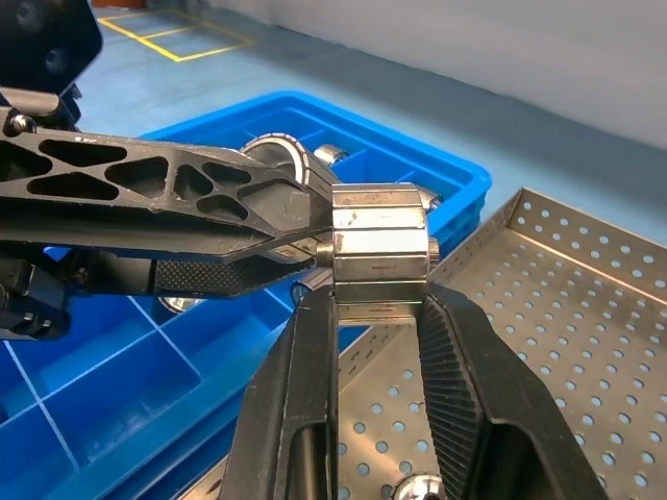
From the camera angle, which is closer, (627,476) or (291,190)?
(291,190)

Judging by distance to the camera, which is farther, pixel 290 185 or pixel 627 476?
pixel 627 476

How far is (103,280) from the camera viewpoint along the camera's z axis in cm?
12.7

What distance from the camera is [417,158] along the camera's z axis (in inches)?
13.77

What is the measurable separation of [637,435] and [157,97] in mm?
595

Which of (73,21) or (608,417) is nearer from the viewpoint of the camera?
(73,21)

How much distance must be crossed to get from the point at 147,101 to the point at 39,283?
1.665ft

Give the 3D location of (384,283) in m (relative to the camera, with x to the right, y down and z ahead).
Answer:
(0.012, 0.007, 0.093)

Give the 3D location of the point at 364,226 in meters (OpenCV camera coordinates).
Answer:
(0.008, -0.006, 0.095)

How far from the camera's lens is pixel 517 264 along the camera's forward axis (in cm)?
32.9

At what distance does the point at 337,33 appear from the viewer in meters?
0.765

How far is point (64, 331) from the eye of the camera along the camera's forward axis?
118 mm

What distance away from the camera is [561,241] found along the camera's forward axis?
335 millimetres

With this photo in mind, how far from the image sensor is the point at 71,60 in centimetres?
11.9

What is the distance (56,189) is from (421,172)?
0.989 feet

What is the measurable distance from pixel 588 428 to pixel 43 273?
272 mm

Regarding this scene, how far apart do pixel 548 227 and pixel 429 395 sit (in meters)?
0.303

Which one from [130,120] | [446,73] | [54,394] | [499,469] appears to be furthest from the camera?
[446,73]

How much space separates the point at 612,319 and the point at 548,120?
0.344m

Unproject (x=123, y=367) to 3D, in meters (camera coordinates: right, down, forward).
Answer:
(-0.103, 0.058, 0.206)

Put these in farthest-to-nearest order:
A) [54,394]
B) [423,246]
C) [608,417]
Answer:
[608,417] → [54,394] → [423,246]

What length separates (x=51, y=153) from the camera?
0.085 metres

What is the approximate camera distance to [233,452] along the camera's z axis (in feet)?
0.187
